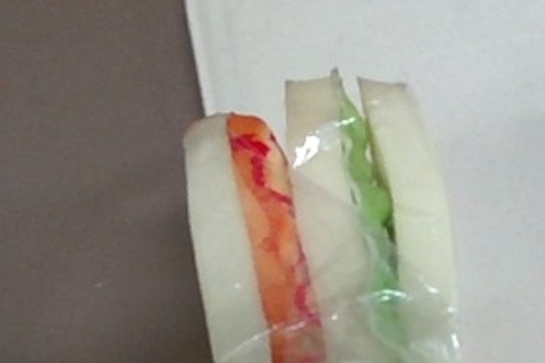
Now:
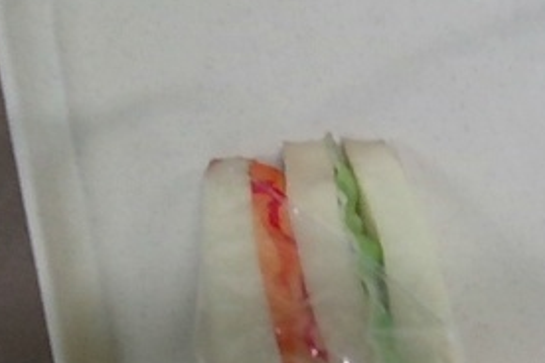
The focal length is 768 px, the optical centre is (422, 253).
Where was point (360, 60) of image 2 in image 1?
[450, 37]
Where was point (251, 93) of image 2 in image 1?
[371, 62]
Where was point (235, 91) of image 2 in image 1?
[359, 61]
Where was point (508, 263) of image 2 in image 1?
out of view
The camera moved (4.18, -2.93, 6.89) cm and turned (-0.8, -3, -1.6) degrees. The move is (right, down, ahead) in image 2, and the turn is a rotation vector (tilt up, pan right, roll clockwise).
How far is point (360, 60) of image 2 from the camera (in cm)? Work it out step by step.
Match in image 1: (450, 37)
Lens distortion: small
With the camera's turn undone = (450, 37) rotated by (0.8, 3, 1.6) degrees = (497, 26)
Parallax in x = 497 - 360 = 137 px
Pixels from centre = 497 - 422 = 75 px
Depth = (focal length × move right - pixels from centre × move ahead) / parallax = (768 × 4.18 - 75 × 6.89) / 137 = (3210.24 - 516.75) / 137 = 2693.49 / 137 = 19.7 cm
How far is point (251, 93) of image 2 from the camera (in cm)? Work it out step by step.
Match in image 1: (371, 62)
Lens distortion: small
With the camera's turn undone = (371, 62) rotated by (0.8, 3, 1.6) degrees = (417, 50)
Parallax in x = 417 - 251 = 166 px
Pixels from centre = 417 - 422 = -5 px
Depth = (focal length × move right - pixels from centre × move ahead) / parallax = (768 × 4.18 - (-5) × 6.89) / 166 = (3210.24 - (-34.45)) / 166 = 3244.69 / 166 = 19.5 cm
